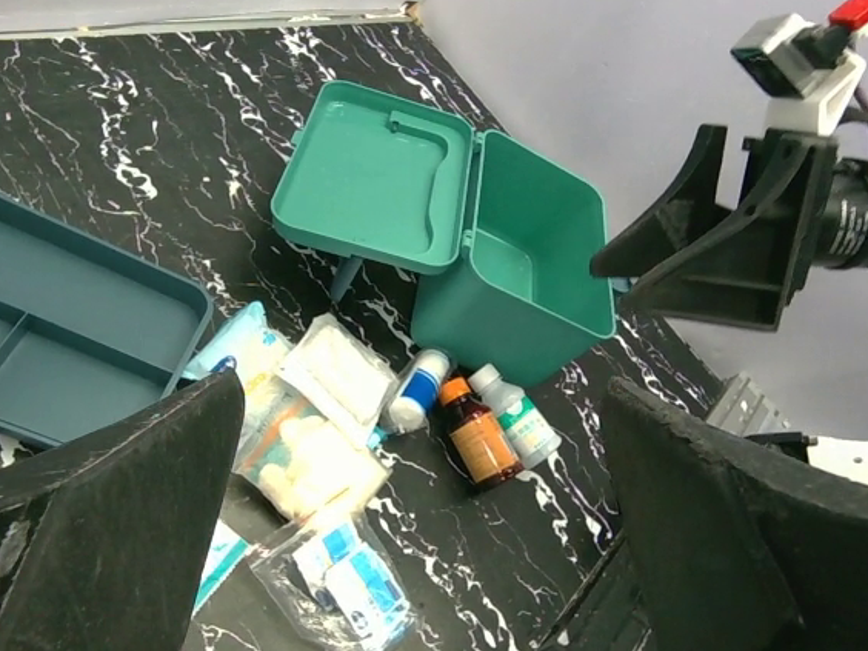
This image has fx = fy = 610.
* **the white bottle located at (533, 439) L-R distance from jaws (meters):** right by 0.10
* **the orange cap located at (454, 387) offset from the gripper tips along pointing direction (meters):** 0.22
* **tool tip to the white bottle located at (533, 439) along axis (meters):** 0.18
* **the orange cap located at (454, 387) left/right of gripper:** right
